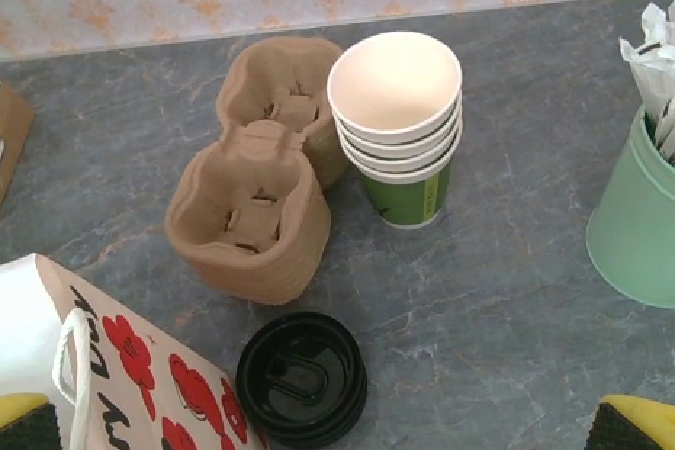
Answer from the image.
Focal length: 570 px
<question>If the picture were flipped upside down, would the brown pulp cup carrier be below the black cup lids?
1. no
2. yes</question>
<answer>2</answer>
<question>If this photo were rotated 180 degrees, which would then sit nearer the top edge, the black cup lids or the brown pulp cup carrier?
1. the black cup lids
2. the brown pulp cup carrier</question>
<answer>1</answer>
